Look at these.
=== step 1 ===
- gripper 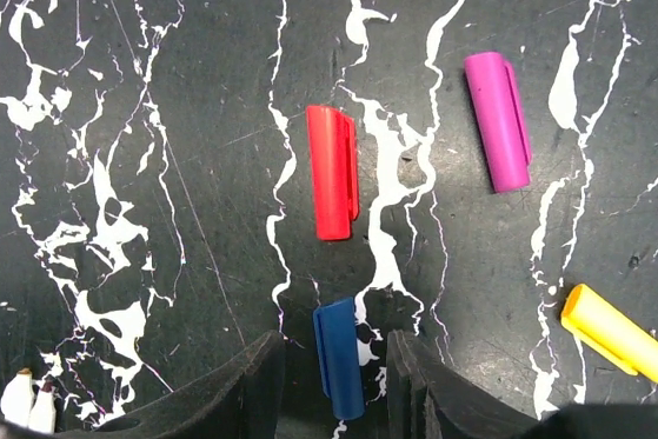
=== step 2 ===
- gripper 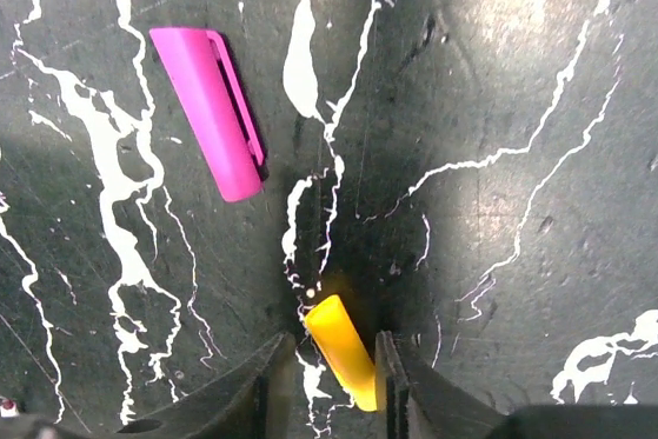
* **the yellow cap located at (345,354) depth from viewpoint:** 14.4cm.
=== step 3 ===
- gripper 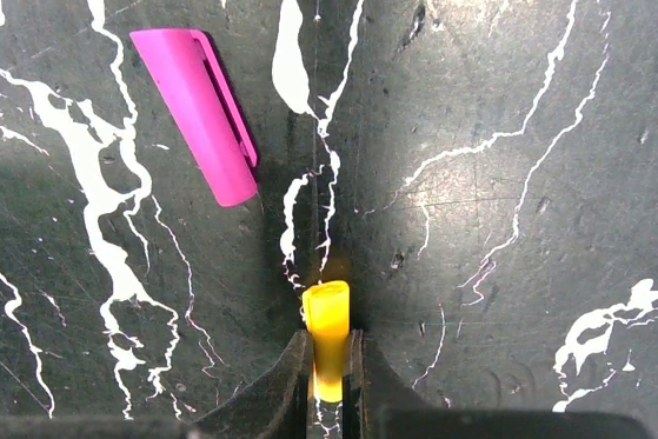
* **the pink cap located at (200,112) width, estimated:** 1.5cm.
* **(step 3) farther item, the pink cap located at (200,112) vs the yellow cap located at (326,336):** The yellow cap.
